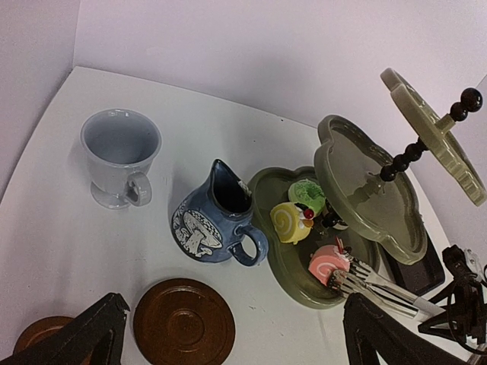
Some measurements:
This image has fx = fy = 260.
If the robot picked up the yellow roll at x=290, y=220, it would carry it to the blue jug by moving it to the left in the frame.
The blue jug, when compared with the pink roll at x=329, y=264 in the photo, sits on the left.
In this photo, the way the green cake must go, left or right, to reach the blue jug is left.
Along the image's vertical axis, the green cake is displaced from the pink roll at x=329, y=264 in this direction: up.
In distance from the camera, the green cake compared with the blue jug is farther.
